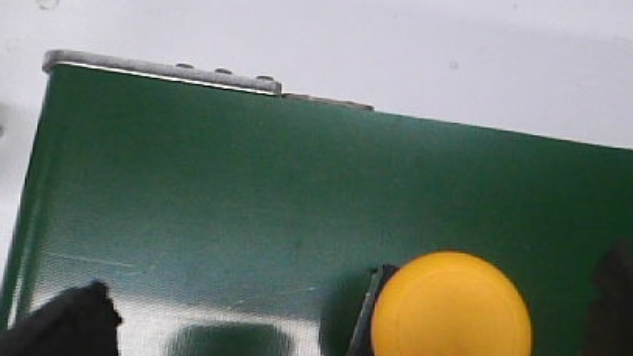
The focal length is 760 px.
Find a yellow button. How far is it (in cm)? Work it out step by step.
Location: (451, 336)
Endpoints: (372, 335), (531, 335)
Span in the image = 531 - 372 = 159 px
Real span: about 3.6 cm
Depth = focal length * real span / span in the image = 760 * 3.6 / 159 = 17.2 cm
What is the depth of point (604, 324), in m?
0.12
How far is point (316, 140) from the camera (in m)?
0.26
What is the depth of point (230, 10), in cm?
33.9
